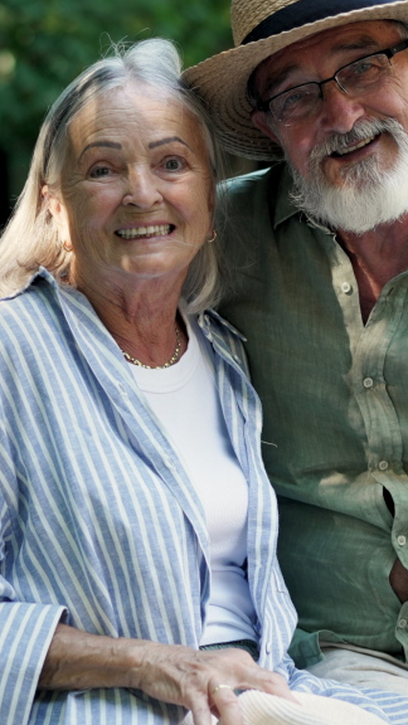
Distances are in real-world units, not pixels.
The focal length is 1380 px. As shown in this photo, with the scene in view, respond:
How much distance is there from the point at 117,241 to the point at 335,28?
1.97 feet

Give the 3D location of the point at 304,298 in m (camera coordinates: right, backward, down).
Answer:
(0.20, -2.76, -0.13)

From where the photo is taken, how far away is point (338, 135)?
259 cm

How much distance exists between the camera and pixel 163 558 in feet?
7.14

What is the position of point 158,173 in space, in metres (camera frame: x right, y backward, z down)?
(-0.08, -2.45, -0.34)

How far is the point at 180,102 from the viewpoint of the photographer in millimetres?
2506

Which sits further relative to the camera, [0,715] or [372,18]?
[372,18]

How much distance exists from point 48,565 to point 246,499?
406 millimetres

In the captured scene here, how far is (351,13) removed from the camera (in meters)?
2.51

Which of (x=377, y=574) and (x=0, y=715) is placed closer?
(x=0, y=715)

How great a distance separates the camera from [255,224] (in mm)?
2874

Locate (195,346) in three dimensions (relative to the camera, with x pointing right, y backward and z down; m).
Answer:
(-0.02, -2.60, -0.03)

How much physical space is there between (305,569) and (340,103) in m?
0.91

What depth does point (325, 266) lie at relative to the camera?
2751mm

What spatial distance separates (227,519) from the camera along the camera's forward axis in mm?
2392

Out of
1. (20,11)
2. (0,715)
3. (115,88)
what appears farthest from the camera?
(20,11)

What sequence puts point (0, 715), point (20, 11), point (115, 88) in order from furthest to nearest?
point (20, 11)
point (115, 88)
point (0, 715)

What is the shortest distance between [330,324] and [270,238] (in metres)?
0.25

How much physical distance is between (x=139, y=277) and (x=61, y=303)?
147mm

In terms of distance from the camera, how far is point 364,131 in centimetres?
259

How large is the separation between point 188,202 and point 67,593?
0.73 m

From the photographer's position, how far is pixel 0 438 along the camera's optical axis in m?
2.18

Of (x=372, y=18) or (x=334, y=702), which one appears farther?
(x=372, y=18)
